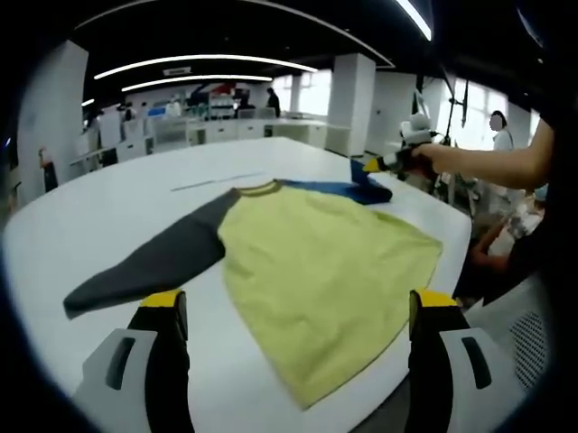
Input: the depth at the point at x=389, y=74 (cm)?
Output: 375.3 centimetres.
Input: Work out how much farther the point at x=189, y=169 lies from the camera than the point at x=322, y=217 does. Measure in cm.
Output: 20.8 centimetres.
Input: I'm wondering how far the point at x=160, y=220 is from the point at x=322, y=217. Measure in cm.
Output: 33.0 centimetres.
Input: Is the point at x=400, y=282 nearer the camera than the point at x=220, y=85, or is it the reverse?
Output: The point at x=400, y=282.
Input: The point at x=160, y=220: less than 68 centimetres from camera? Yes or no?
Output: Yes.
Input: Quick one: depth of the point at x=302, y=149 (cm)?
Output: 93.2 centimetres.
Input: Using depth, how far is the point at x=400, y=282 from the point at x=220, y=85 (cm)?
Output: 701.8 centimetres.
